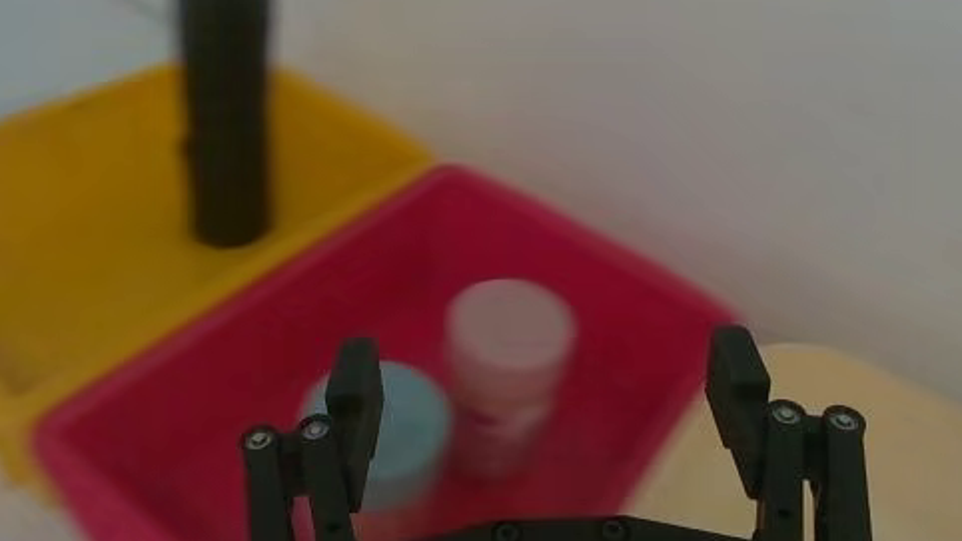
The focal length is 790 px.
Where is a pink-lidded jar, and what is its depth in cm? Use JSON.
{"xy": [509, 328], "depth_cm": 32.9}
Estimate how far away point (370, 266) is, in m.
0.412
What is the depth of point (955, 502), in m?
0.345
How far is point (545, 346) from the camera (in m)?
0.324
